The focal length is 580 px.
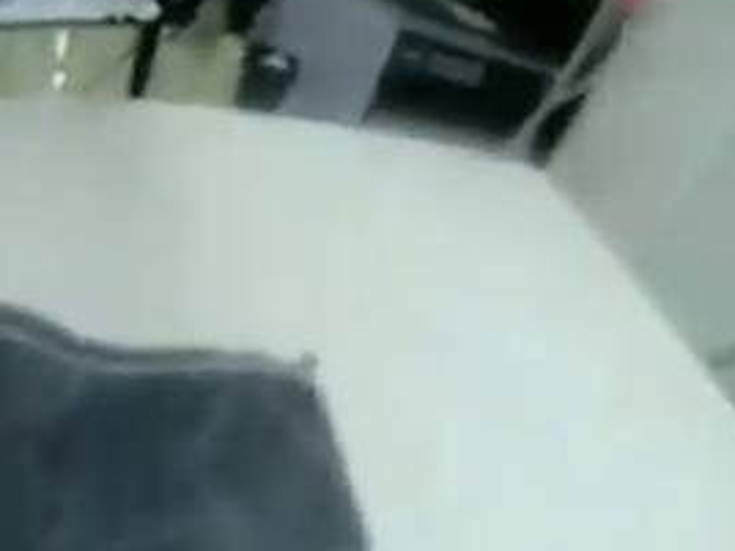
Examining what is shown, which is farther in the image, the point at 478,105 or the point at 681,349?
the point at 478,105

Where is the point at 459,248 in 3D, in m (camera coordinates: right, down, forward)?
(0.123, -0.037, 0.772)

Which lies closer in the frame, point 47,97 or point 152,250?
point 152,250

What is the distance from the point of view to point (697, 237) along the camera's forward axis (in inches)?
92.46

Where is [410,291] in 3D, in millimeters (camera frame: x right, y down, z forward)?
(48, 18, 647)

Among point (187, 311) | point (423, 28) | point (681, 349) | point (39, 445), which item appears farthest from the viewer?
point (423, 28)

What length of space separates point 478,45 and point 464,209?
179.7 centimetres

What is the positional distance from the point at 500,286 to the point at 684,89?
7.176 feet

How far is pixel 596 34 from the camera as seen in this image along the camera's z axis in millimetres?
2471

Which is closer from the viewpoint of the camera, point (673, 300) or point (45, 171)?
point (45, 171)

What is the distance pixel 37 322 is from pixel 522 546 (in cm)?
41.8

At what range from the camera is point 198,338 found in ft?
1.538

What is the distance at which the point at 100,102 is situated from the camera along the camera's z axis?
2.263 ft

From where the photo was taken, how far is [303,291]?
57.1cm

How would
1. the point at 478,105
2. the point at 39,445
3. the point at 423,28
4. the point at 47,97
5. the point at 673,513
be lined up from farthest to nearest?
the point at 478,105, the point at 423,28, the point at 47,97, the point at 673,513, the point at 39,445

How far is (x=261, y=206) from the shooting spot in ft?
2.142

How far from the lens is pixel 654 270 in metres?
2.530

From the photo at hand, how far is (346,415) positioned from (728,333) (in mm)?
2434

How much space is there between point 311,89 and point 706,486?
2.445 meters

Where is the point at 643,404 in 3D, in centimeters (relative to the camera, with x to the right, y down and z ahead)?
(36.9, 16.2, 69.6)

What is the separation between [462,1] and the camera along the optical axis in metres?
2.773

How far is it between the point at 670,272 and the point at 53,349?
268.7 centimetres

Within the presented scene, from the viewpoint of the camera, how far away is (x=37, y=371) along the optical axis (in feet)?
1.050
